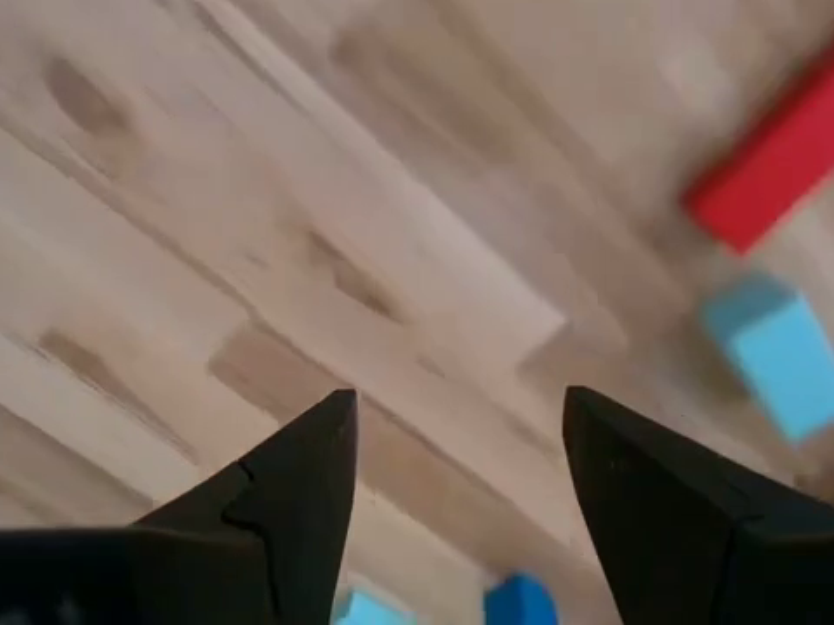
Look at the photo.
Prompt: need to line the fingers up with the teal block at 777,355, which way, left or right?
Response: right

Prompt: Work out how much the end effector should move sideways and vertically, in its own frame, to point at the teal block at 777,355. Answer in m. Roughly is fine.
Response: right: 0.13 metres; down: 0.03 metres

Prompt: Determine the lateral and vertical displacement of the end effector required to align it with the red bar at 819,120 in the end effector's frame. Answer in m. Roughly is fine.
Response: right: 0.13 metres; up: 0.05 metres

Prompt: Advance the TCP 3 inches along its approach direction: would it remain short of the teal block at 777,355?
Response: yes

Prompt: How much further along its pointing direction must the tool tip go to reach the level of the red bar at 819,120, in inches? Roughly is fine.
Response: approx. 4 inches

